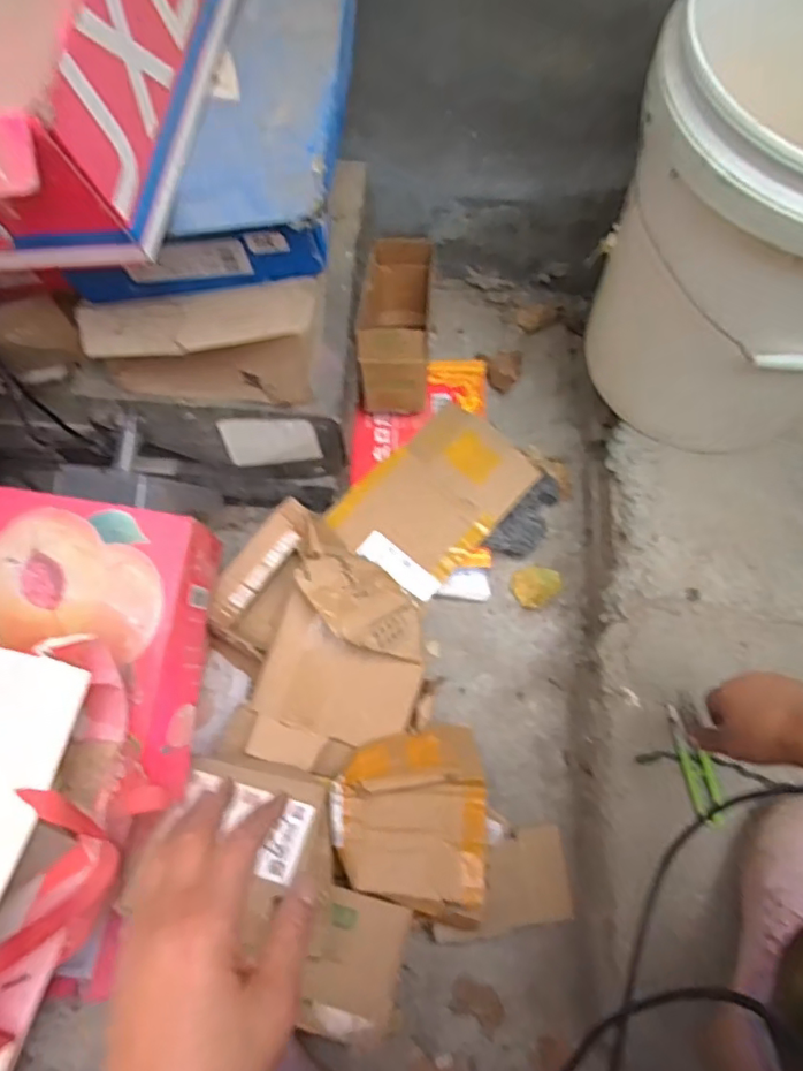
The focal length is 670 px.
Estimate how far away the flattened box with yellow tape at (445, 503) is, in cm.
82.1
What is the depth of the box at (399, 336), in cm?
88.3
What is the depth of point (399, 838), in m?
0.65
